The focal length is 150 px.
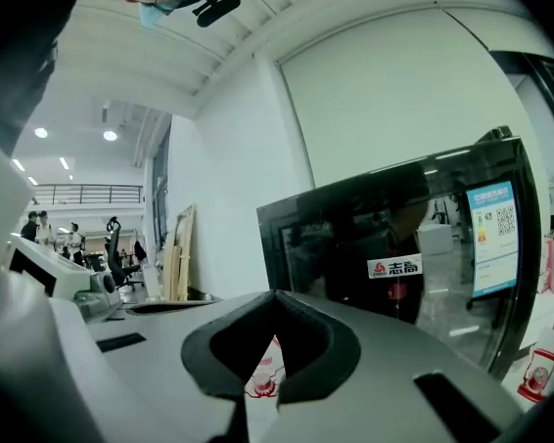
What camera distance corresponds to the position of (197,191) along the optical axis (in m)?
1.49

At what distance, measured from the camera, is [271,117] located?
2.906ft

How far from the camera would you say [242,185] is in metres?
1.06

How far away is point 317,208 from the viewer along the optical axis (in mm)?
187

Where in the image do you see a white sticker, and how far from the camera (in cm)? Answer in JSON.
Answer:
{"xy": [396, 265], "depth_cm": 13.2}

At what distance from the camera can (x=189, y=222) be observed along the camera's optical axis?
58.26 inches

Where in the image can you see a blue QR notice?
(492,230)

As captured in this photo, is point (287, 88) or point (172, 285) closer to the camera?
point (287, 88)

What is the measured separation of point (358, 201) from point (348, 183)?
0.98 inches

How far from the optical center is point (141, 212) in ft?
14.52

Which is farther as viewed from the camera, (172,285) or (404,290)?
(172,285)

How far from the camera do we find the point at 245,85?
3.427ft

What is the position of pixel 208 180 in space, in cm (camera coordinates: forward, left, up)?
(133.8, 66.3, 40.1)

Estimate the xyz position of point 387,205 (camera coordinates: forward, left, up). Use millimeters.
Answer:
(137, -119, 17)

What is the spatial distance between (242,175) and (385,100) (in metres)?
1.08

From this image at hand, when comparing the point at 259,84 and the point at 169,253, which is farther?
the point at 169,253

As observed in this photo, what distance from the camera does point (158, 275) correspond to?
1767 mm

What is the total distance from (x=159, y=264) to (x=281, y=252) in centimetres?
296.4

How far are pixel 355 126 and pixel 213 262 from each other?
1566 millimetres
